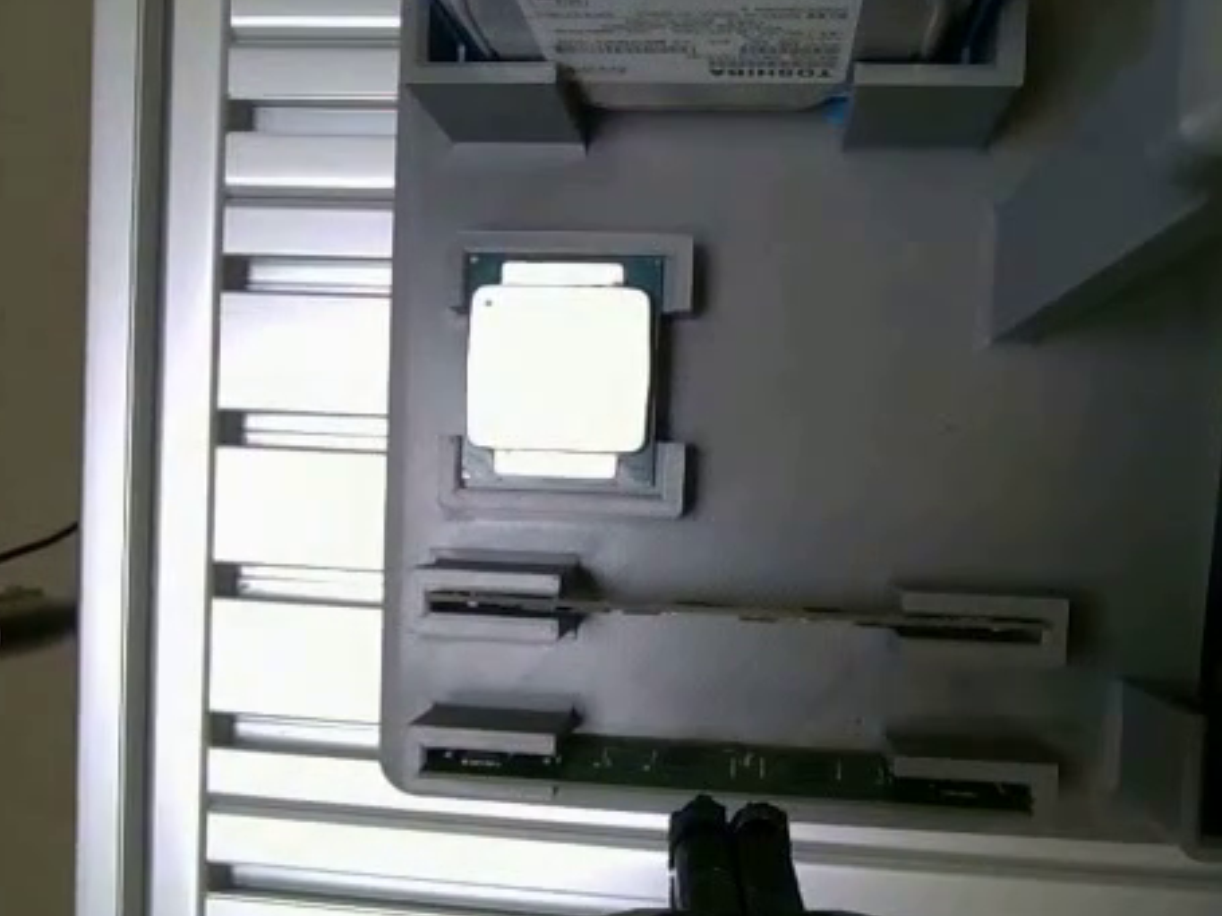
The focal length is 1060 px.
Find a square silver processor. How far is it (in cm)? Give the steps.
Position in the image: (557, 355)
Edges: (469, 373), (649, 381)
Size in pixels = √((649 - 469)² + (381 - 373)²) = 180 px
Actual size ≈ 4.1 cm
Depth = focal length × actual size / size in pixels = 1060 × 4.1 / 180 = 24.1 cm
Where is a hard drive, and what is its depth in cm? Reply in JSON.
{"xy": [670, 4], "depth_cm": 18.7}
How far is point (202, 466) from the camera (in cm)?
27.4
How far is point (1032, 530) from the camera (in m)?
0.24
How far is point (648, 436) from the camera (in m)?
0.24
